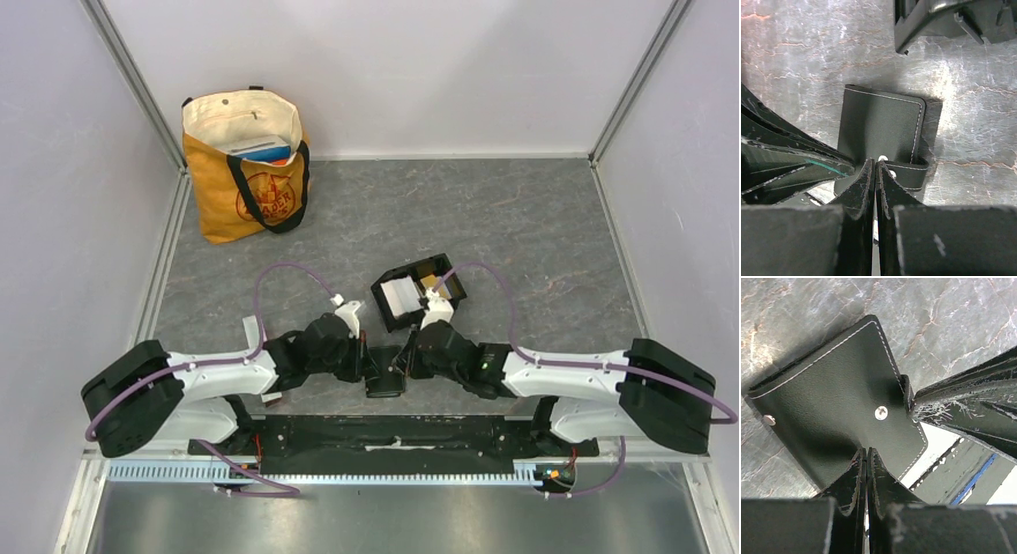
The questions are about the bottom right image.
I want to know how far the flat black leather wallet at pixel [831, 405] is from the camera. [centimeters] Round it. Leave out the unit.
13
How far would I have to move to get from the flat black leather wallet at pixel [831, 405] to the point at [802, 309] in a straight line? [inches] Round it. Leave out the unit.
2
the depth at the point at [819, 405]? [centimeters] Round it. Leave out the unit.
13
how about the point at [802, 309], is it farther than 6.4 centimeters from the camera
yes
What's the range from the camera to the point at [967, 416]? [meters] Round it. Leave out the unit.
0.13
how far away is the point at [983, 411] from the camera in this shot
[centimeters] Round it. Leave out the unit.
13
